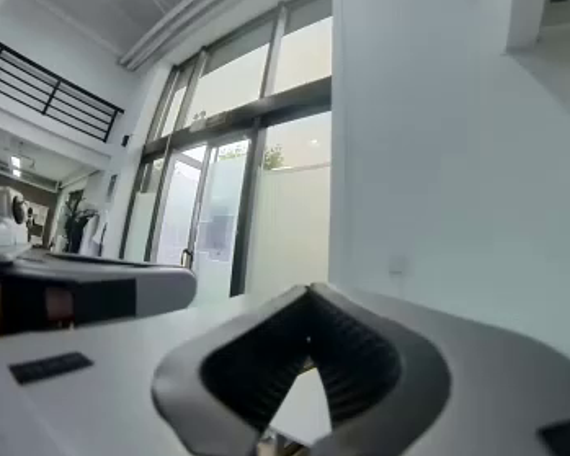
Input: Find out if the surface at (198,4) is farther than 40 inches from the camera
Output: yes
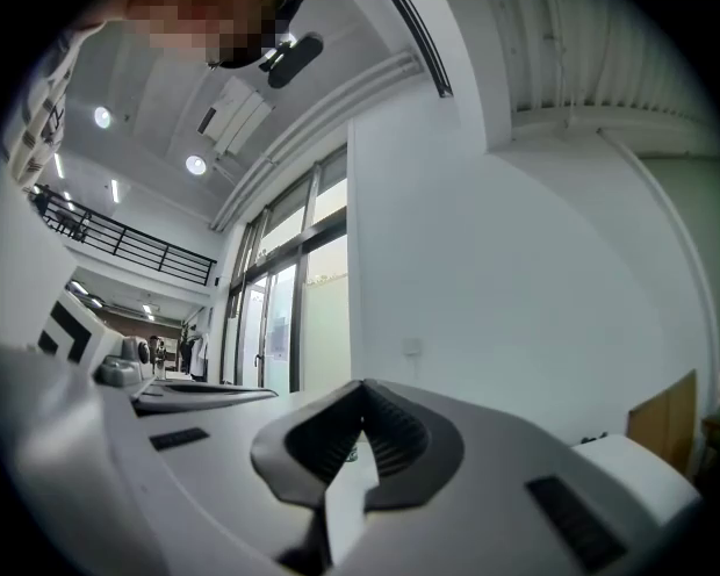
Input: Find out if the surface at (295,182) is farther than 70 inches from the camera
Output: yes
